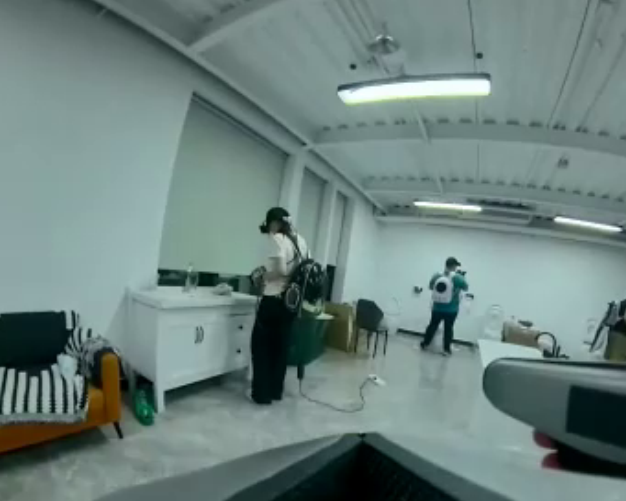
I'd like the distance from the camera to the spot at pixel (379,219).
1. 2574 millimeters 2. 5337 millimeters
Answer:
2.
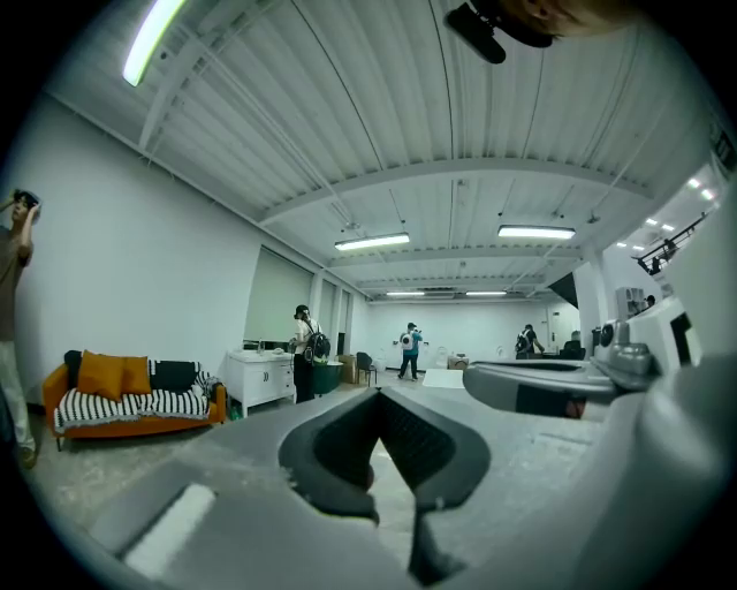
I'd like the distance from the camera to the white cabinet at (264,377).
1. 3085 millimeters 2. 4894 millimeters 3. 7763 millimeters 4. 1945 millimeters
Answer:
4.
